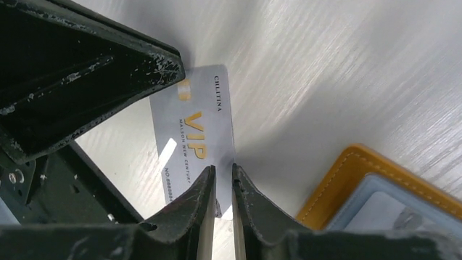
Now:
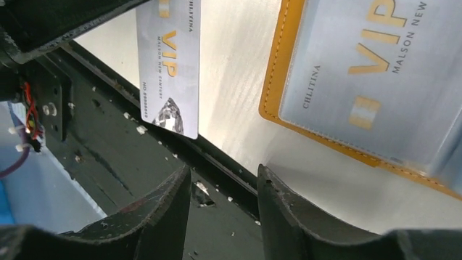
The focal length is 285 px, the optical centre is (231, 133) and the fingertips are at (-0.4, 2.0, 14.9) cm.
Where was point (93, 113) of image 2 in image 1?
[69, 196]
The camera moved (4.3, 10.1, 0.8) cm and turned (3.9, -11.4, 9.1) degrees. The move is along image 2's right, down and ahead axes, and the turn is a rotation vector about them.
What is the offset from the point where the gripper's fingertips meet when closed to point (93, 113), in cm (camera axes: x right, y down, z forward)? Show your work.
Match in image 1: (69, 196)
Lens distortion: small
Without the rotation = (69, 196) rotated by (-3.9, 11.4, -9.1) degrees = (147, 230)
Shift in y = 230 - 113 = 117 px
Pixels from centre = 230 - 133 = 97 px
Depth = (focal length * move down - pixels from centre * move ahead) / shift = (285 * 10.1 - 97 * 0.8) / 117 = (2878.5 - 77.6) / 117 = 2800.9 / 117 = 23.9 cm
Right of the camera = (x - centre x) * depth / focal length = (93 - 231) * 23.9 / 285 = -11.6 cm
Down from the camera = (y - centre y) * depth / focal length = (113 - 133) * 23.9 / 285 = -1.7 cm
Offset = (right, down, depth) - fingertips = (-11.6, -1.7, 23.9) - (-0.4, 2.0, 14.9) = (-11.2, -3.7, 9.0) cm
Between the fingers? no
